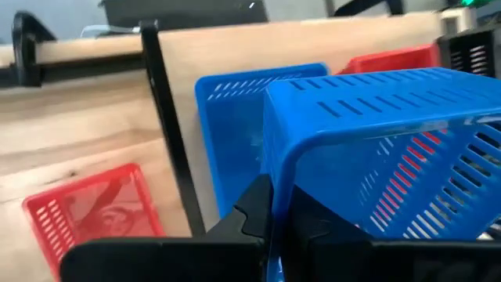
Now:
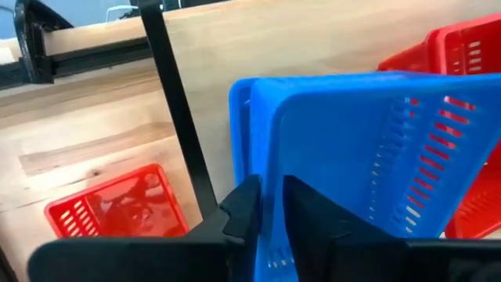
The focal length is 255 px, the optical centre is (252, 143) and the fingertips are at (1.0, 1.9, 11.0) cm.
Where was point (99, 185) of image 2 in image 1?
[75, 184]
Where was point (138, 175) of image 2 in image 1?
[116, 176]
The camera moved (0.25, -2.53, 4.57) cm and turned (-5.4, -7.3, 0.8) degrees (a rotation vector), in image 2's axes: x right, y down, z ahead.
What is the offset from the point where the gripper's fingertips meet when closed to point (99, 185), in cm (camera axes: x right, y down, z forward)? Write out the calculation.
In image 1: (75, 184)
Lens distortion: small
With the camera's turn undone = (75, 184) rotated by (5.4, 7.3, -0.8) degrees = (121, 160)
Shift in y = 160 − 185 = -25 px
Pixels from centre = 160 − 143 = 17 px
Depth = (focal length × move down − pixels from centre × move ahead) / shift = (255 × (-2.53) − 17 × 4.57) / (-25) = (-645.15 − 77.69) / (-25) = -722.84 / (-25) = 28.9 cm
Right of the camera ≈ -17.6 cm
Down from the camera ≈ 4.8 cm
From the fingertips = (right, down, depth) − fingertips = (-17.6, 4.8, 28.9) − (1.0, 1.9, 11.0) = (-18.6, 2.9, 17.9) cm
Between the fingers? no
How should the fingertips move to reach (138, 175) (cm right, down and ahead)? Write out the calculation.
In image 1: (116, 176)
Lens distortion: small
With the camera's turn undone = (116, 176) rotated by (5.4, 7.3, -0.8) degrees = (156, 152)
Shift in y = 152 − 175 = -23 px
Pixels from centre = 152 − 143 = 9 px
Depth = (focal length × move down − pixels from centre × move ahead) / shift = (255 × (-2.53) − 9 × 4.57) / (-23) = (-645.15 − 41.13) / (-23) = -686.28 / (-23) = 29.8 cm
Right of the camera = (x − centre x) × depth / focal length = (138 − 252) × 29.8 / 255 = -13.3 cm
Down from the camera = (y − centre y) × depth / focal length = (175 − 143) × 29.8 / 255 = 3.7 cm
From the fingertips = (right, down, depth) − fingertips = (-13.3, 3.7, 29.8) − (1.0, 1.9, 11.0) = (-14.3, 1.8, 18.8) cm
Between the fingers? no
